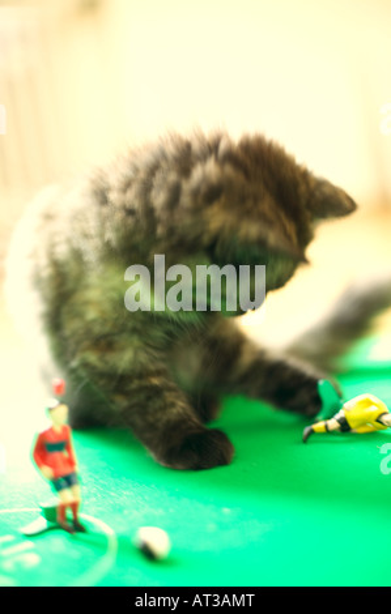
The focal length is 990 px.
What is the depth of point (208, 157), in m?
0.540
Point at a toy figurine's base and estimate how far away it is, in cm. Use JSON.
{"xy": [49, 523], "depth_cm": 47.4}
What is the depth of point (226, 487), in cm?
50.7
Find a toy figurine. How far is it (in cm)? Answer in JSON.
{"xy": [60, 461], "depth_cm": 45.0}
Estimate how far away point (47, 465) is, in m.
0.449
